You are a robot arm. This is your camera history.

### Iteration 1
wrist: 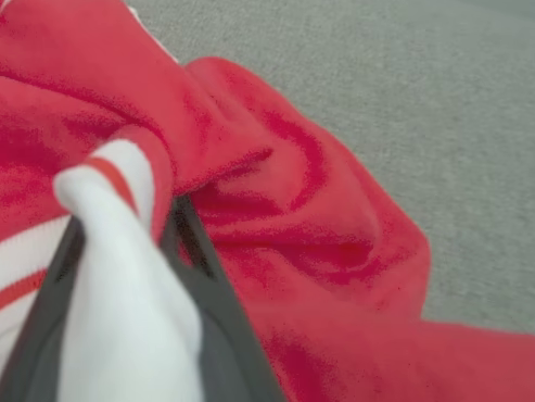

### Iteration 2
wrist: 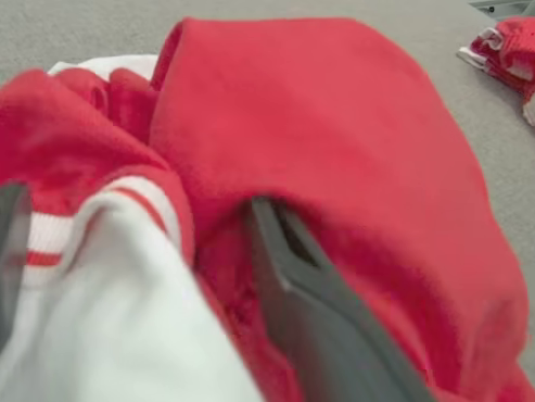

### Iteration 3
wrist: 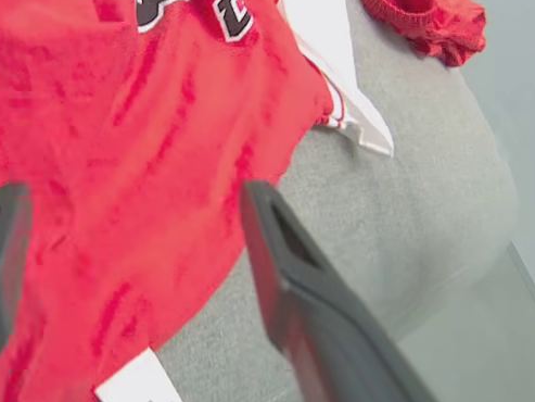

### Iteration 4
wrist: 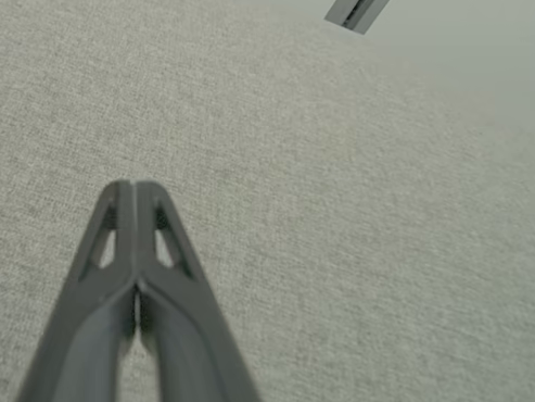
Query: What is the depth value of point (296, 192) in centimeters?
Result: approximately 24 centimetres
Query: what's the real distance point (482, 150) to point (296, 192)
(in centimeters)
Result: approximately 17 centimetres
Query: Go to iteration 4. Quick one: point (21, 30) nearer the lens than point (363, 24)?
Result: yes
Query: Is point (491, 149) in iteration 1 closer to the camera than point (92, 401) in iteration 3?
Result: no
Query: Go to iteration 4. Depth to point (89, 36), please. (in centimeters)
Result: approximately 25 centimetres
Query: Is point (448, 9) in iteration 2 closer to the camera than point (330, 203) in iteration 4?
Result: no
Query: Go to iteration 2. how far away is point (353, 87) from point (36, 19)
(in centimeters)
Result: approximately 20 centimetres
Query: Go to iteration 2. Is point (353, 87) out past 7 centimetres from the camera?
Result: yes
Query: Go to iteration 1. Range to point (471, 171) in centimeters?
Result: approximately 20 centimetres
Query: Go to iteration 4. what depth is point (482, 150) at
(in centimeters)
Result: approximately 36 centimetres
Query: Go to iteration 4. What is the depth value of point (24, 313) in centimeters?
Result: approximately 15 centimetres
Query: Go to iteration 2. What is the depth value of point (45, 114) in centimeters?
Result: approximately 10 centimetres
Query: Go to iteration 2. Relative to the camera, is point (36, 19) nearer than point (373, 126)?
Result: no
